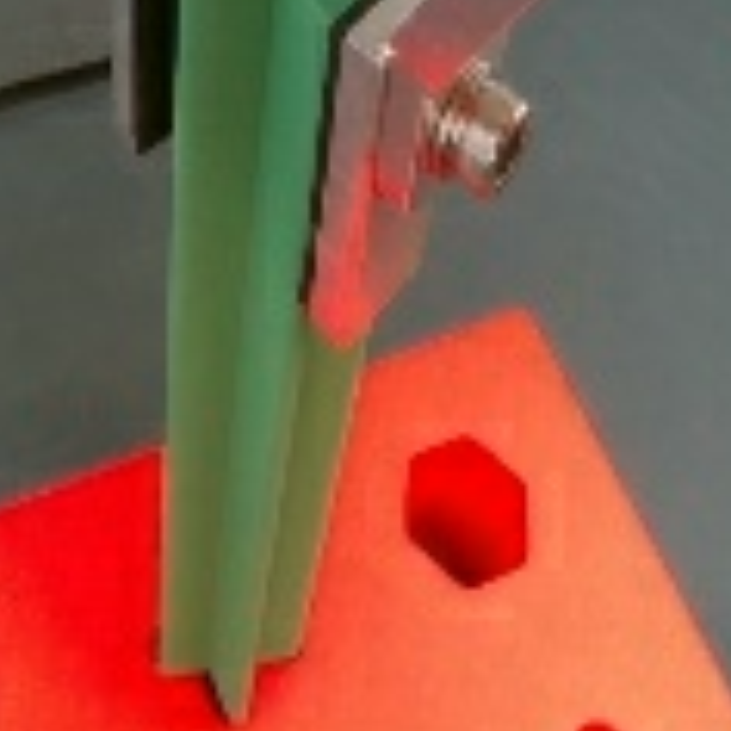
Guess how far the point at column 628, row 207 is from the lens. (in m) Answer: It's about 0.405m away.
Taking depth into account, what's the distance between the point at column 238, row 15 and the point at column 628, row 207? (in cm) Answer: I get 30.5cm.
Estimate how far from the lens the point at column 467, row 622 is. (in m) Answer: The camera is 0.254m from the point at column 467, row 622.
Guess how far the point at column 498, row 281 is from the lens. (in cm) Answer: I'd say 37.5cm.
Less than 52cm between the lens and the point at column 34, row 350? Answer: yes
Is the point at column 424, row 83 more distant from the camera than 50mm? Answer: yes
